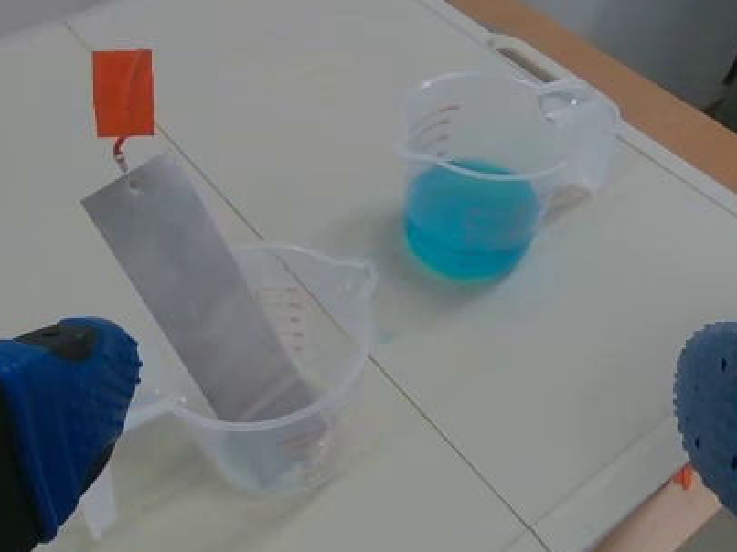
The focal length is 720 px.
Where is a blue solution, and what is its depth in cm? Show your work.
Location: (467, 223)
Endpoints: (406, 214), (531, 237)
Size in pixels = √((531 - 406)² + (237 - 214)²) = 127 px
True size ≈ 7.3 cm
Distance = focal length · true size / size in pixels = 720 · 7.3 / 127 = 41.4 cm
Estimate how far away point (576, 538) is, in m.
0.329
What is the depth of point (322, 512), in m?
0.334
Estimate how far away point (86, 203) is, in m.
0.276
